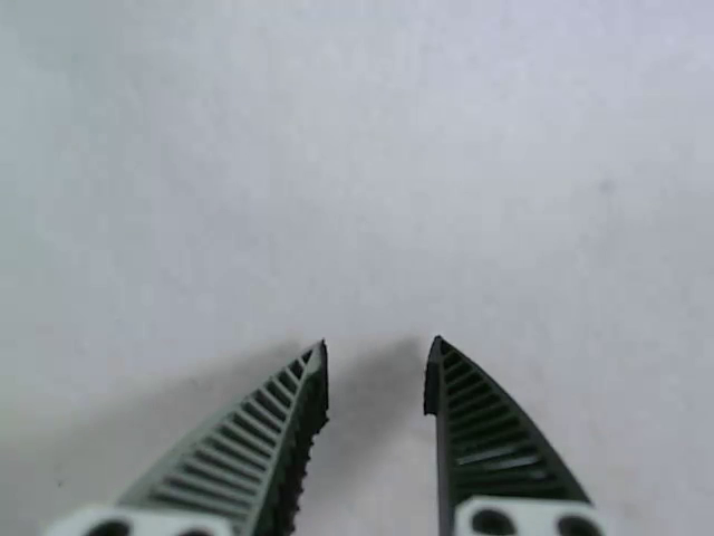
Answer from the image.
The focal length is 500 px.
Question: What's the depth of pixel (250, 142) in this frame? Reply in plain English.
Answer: Maybe 13 cm.

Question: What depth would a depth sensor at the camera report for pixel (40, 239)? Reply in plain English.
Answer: It's 13 cm away.

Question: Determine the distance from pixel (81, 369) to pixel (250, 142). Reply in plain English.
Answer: They're about 7 cm apart.

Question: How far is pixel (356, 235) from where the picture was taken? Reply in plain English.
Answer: About 13 cm.

